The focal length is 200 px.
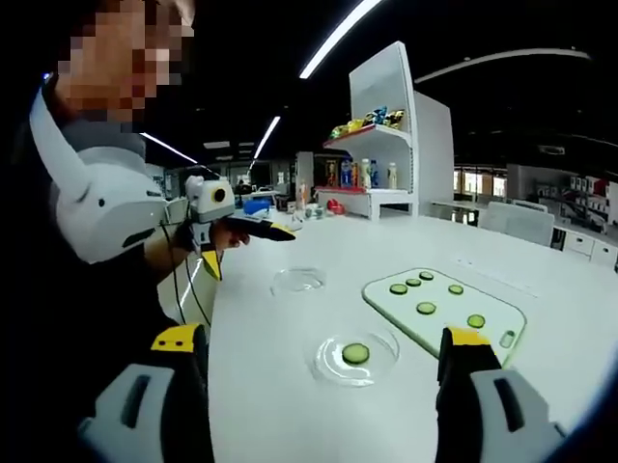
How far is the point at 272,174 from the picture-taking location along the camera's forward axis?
6.627 metres

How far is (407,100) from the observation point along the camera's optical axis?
42.18 inches

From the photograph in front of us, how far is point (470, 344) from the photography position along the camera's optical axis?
6.4 centimetres

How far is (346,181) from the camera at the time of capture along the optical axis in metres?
1.352

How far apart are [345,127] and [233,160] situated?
587.9cm

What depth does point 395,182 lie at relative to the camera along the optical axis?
1.241 m

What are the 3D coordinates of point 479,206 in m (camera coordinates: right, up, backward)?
(2.179, 0.349, -2.154)

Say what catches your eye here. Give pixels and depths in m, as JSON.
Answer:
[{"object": "dish", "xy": [328, 363], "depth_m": 0.203}, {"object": "board", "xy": [445, 305], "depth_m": 0.282}, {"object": "lid", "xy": [296, 281], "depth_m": 0.418}, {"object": "white shelf", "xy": [386, 145], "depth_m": 1.269}]

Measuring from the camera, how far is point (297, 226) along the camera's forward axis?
2.878ft

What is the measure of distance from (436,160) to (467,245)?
2.874 m

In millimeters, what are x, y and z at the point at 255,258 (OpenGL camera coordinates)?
(-184, -73, -554)

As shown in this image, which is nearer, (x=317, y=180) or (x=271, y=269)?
(x=271, y=269)

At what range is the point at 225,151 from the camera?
5.877 m

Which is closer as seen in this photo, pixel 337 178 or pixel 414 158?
pixel 414 158

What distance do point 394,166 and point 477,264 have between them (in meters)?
0.940

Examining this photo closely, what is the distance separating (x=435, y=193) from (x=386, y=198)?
2.332 meters

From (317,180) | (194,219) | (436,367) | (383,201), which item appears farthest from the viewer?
(317,180)

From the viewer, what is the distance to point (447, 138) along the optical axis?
2880mm
